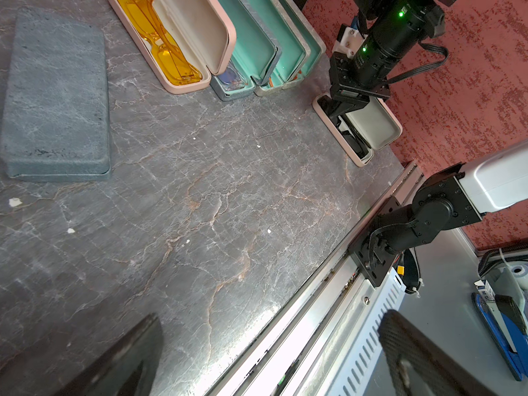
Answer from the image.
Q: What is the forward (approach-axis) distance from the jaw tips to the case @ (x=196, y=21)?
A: 0.317 metres
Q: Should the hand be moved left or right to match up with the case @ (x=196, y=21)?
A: left
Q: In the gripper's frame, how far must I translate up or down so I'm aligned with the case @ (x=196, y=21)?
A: 0.152 metres up
